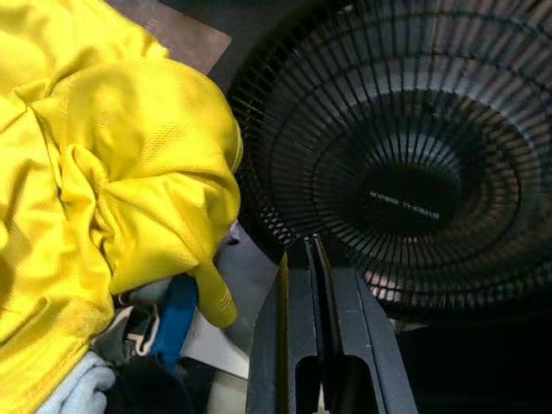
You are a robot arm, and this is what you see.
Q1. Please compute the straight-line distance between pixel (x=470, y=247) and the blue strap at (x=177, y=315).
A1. 26.5 cm

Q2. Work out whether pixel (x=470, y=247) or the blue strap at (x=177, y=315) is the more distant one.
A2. pixel (x=470, y=247)

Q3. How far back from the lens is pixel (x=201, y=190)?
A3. 15.2 cm

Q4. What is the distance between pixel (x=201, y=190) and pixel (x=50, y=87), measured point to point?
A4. 9.8 cm

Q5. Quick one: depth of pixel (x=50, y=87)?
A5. 17.4 cm

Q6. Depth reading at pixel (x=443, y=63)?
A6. 22.1 cm

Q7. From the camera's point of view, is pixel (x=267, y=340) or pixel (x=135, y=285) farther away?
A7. pixel (x=135, y=285)

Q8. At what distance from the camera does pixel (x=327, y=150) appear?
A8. 29.7 cm

